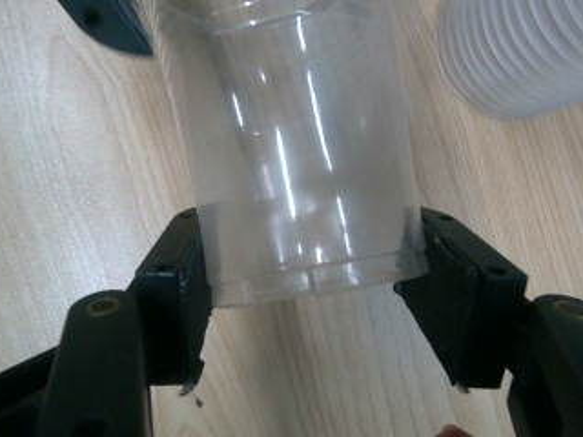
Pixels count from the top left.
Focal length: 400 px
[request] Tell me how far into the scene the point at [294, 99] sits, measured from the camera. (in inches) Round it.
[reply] 3
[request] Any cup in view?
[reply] Yes
